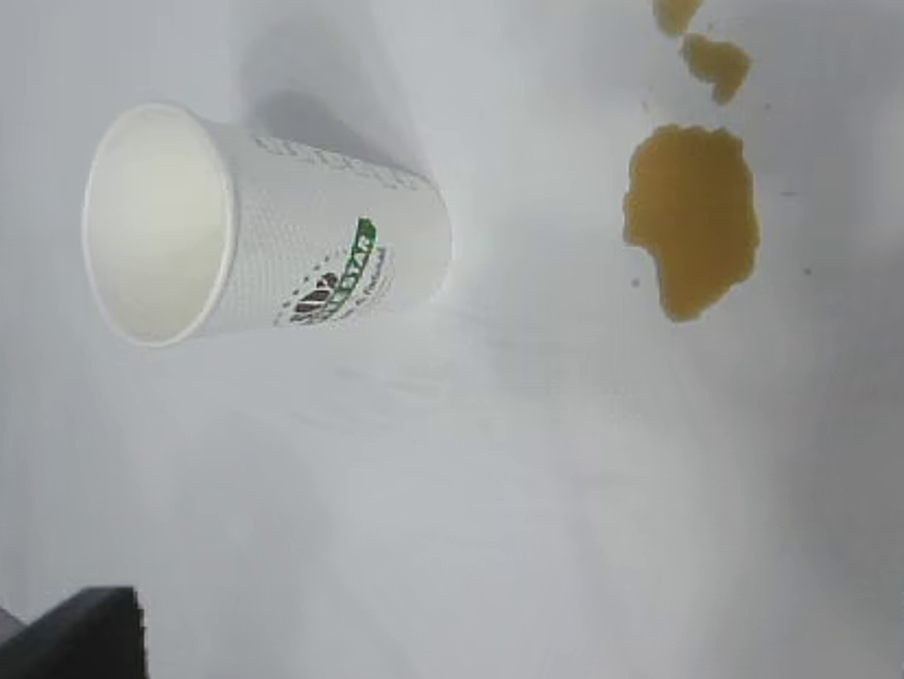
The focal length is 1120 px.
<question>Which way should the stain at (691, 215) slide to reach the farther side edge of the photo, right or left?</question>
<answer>Left</answer>
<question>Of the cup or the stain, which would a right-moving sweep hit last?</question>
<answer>The stain</answer>
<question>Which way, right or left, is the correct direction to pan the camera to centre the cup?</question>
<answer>Left</answer>
